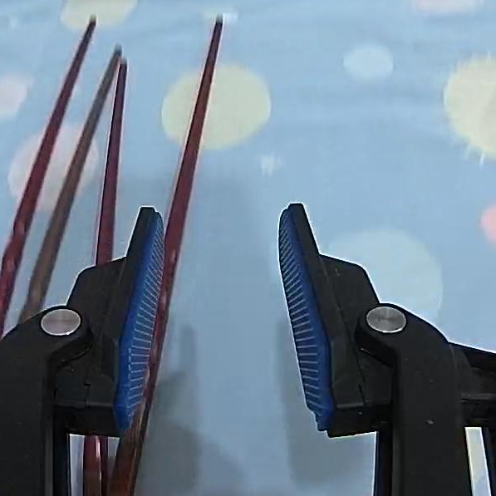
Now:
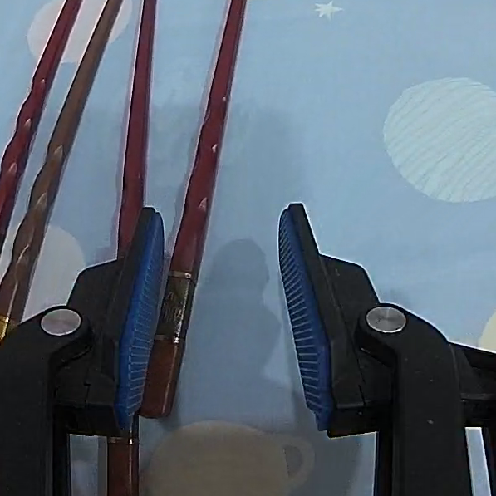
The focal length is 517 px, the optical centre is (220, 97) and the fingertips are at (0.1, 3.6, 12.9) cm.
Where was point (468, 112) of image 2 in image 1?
[388, 262]
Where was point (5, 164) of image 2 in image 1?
out of view
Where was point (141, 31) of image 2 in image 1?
[105, 182]
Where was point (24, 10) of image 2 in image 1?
[4, 150]
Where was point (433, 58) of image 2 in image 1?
[361, 210]
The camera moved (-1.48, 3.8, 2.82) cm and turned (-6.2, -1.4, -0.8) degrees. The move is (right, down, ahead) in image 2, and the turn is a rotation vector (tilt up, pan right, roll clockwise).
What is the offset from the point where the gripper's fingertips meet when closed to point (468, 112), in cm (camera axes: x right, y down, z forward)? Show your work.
Match in image 1: (388, 262)
Lens distortion: too large to triangulate
Depth by eye ≈ 15.4 cm
Right of the camera ≈ 8.1 cm
Down from the camera ≈ 0.5 cm
From the fingertips = (right, down, depth) - fingertips = (8.1, 0.5, 15.4) - (0.1, 3.6, 12.9) = (8.0, -3.1, 2.5) cm
Is that point where the fingertips would close? no
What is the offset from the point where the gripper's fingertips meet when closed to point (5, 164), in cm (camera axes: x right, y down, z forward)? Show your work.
Match in image 1: out of view, so can't triangulate
Depth by eye ≈ 16.8 cm
Right of the camera ≈ -7.5 cm
Down from the camera ≈ 2.4 cm
From the fingertips = (right, down, depth) - fingertips = (-7.5, 2.4, 16.8) - (0.1, 3.6, 12.9) = (-7.6, -1.2, 3.9) cm
Is that point where the fingertips would close? no
